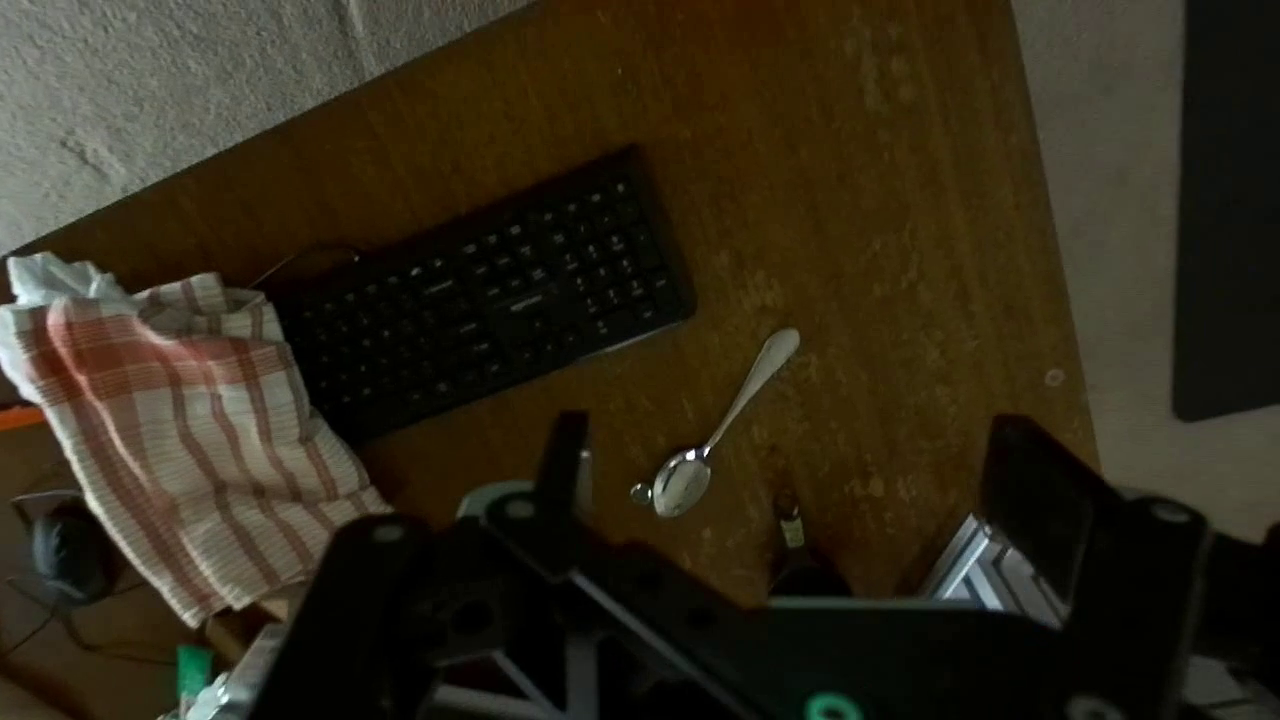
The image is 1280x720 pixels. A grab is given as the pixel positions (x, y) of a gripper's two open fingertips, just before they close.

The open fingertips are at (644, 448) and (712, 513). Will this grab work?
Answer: Yes

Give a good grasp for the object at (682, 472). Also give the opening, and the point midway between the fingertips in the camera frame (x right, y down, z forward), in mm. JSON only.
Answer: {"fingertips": [[655, 456], [705, 503]], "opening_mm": 65, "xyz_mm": [31, 102, 639]}

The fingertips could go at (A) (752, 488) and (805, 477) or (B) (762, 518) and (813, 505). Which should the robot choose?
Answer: B

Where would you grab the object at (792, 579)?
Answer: [[763, 575], [841, 556]]

